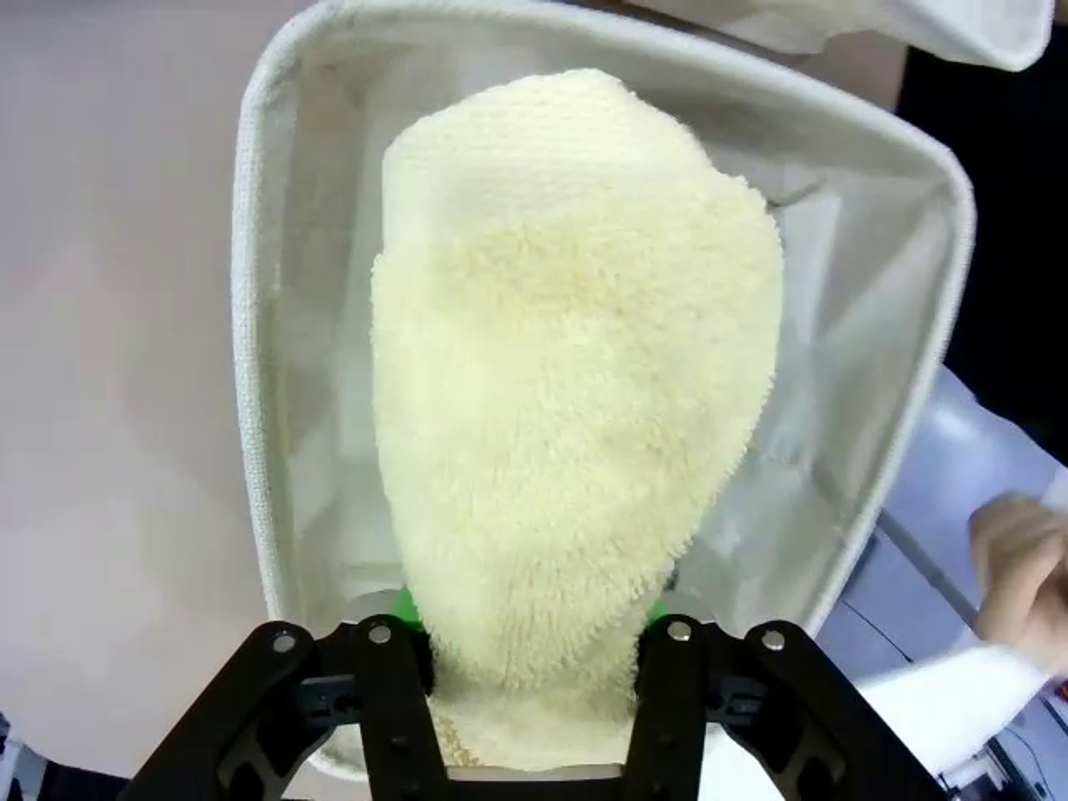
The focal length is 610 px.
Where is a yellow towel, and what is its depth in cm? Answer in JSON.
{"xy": [576, 284], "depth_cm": 9.2}
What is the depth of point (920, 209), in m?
0.18
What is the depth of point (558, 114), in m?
0.09
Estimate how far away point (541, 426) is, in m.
0.10
